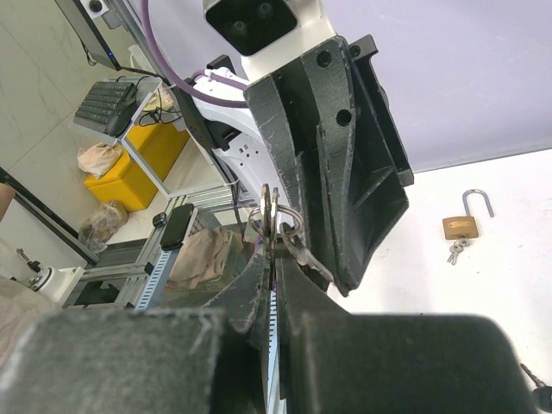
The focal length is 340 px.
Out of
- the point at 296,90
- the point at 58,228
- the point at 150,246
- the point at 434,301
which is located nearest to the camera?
the point at 296,90

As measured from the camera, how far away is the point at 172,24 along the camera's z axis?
0.715 meters

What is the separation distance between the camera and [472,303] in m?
0.551

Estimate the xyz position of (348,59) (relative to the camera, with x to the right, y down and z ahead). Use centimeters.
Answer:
(3.8, -7.9, 17.6)

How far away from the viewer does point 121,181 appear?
2540mm

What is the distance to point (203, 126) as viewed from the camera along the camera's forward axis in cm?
50.9

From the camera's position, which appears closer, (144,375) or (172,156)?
(144,375)

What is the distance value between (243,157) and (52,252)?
7.880ft

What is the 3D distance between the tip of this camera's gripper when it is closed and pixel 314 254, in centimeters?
1.8

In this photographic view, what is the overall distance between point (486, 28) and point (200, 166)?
2.527 meters

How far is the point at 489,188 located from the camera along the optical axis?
0.696 meters

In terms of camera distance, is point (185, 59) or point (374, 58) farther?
point (185, 59)

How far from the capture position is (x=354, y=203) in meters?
0.171

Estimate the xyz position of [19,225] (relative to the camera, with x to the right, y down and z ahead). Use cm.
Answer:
(-170.3, 10.7, 219.2)

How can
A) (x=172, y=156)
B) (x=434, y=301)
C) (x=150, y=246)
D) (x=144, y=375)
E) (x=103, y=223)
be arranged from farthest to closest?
(x=172, y=156)
(x=103, y=223)
(x=150, y=246)
(x=434, y=301)
(x=144, y=375)

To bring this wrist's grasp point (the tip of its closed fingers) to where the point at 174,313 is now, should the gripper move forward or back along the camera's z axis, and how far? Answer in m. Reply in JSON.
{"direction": "back", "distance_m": 0.115}

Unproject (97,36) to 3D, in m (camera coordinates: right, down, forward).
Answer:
(-0.326, -0.312, 0.600)

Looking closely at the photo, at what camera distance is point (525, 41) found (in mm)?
643

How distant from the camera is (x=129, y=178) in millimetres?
2597

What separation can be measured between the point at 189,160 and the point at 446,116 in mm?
2609

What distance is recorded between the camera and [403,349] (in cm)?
3.2

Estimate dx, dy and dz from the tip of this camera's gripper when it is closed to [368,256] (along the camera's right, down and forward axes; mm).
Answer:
(46, 5, 14)

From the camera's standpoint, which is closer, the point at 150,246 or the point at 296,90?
the point at 296,90

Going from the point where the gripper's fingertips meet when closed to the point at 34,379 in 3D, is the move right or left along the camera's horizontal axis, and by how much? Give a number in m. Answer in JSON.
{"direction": "left", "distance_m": 0.021}

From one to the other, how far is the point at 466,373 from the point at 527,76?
87.6cm

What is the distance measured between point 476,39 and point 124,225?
2639 millimetres

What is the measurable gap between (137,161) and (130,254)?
0.681 m
